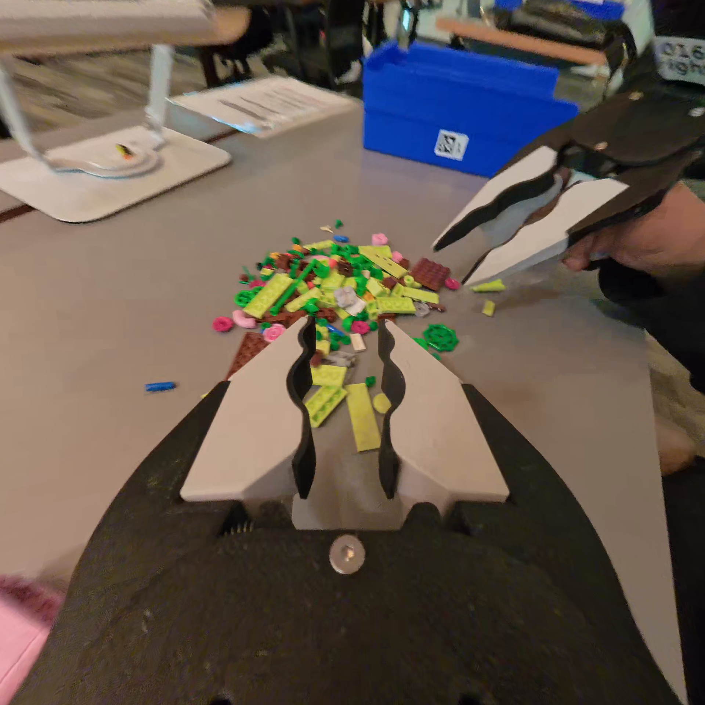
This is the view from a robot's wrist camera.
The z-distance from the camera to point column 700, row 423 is 42in.
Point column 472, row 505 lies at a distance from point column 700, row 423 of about 63in.
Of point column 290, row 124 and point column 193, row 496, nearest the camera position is point column 193, row 496.
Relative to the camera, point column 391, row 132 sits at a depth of 18in.
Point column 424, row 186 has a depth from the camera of 17in.
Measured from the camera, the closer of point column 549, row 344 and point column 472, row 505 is point column 472, row 505.
